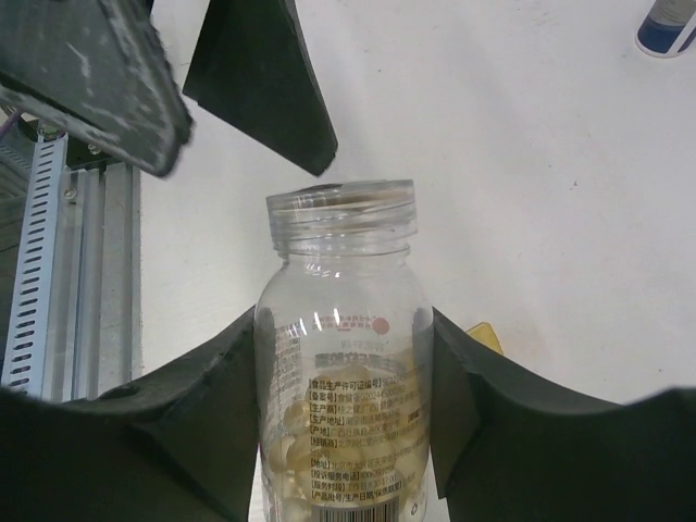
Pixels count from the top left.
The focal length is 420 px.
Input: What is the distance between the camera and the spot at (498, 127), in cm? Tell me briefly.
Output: The depth of the spot at (498, 127) is 41.8 cm.
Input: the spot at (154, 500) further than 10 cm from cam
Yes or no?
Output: no
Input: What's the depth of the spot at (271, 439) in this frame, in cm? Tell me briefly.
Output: The spot at (271, 439) lies at roughly 11.4 cm from the camera.
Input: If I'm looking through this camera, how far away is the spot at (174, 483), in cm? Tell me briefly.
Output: The spot at (174, 483) lies at roughly 6.7 cm from the camera.
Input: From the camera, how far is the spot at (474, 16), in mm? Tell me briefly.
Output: The z-distance from the camera to the spot at (474, 16) is 488 mm.
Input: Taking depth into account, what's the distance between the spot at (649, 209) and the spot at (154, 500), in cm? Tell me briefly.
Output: Going straight from the spot at (649, 209) to the spot at (154, 500) covers 42.9 cm.
